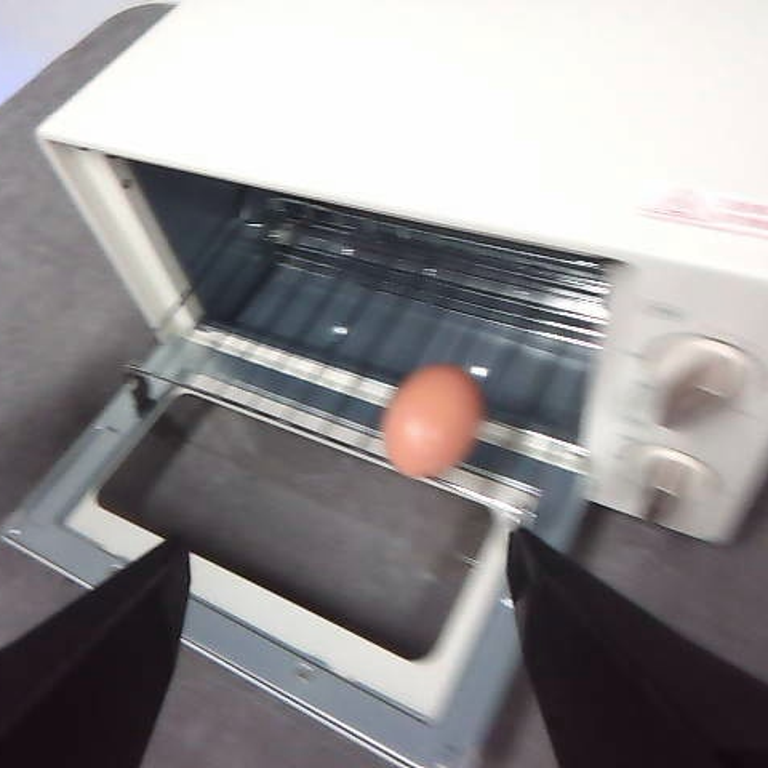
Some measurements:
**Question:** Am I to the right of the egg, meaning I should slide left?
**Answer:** No

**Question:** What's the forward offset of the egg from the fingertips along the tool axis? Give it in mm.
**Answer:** It's 230 mm.

